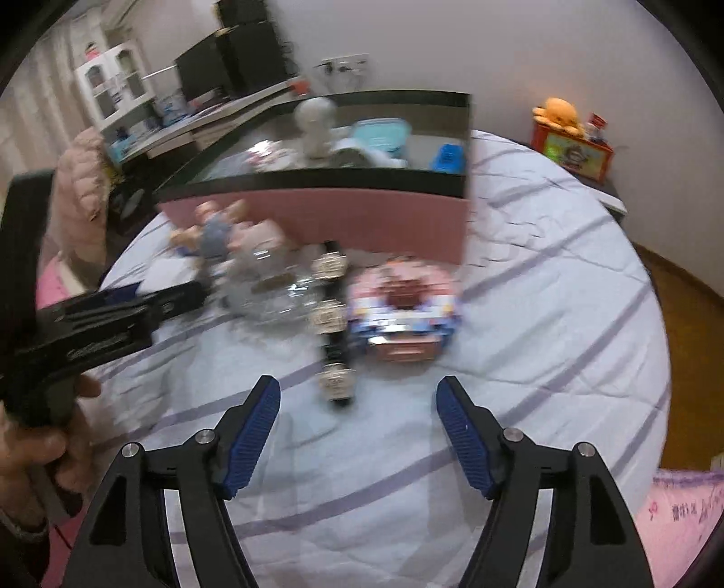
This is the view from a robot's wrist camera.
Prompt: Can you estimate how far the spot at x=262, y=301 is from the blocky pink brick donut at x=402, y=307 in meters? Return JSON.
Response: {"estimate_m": 0.077}

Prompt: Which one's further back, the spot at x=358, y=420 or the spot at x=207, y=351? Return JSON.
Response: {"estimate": "spot at x=207, y=351"}

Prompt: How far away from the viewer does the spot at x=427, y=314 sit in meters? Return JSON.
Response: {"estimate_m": 0.118}

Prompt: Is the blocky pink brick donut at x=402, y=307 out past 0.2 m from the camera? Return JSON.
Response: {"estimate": false}

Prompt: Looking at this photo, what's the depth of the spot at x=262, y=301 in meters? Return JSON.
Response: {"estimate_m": 0.149}

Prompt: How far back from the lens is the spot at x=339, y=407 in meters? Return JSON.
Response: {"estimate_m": 0.122}

